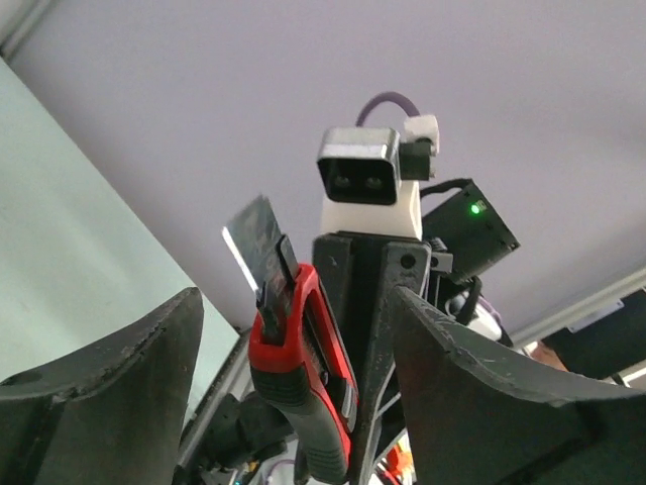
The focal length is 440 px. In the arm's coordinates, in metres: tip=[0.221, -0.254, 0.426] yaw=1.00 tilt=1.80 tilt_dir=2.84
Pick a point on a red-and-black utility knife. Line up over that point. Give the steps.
Red-and-black utility knife: pixel (303, 376)
Spot straight below the gripper: below the image
Error right in the image ≈ -0.005 m
Error up in the image ≈ -0.045 m, ignoring height (the point only appears above the landing spot because of the viewpoint)
Image right, in the arm's axes = (cos(yaw), sin(yaw)) = (cos(1.00), sin(1.00)) = (0.540, 0.841)
Image up, in the arm's axes = (-sin(yaw), cos(yaw)) = (-0.841, 0.540)
Move = error right · image right + error up · image up = -0.005 · (0.540, 0.841) + (-0.045) · (-0.841, 0.540) = (0.035, -0.029) m
Goal = tip + move = (0.221, -0.254) + (0.035, -0.029) = (0.256, -0.283) m
Length of the move = √(0.035² + (-0.029)²) = 0.045 m
Lined up to begin with (within 0.02 m)? 0.045 ≥ 0.02, so no
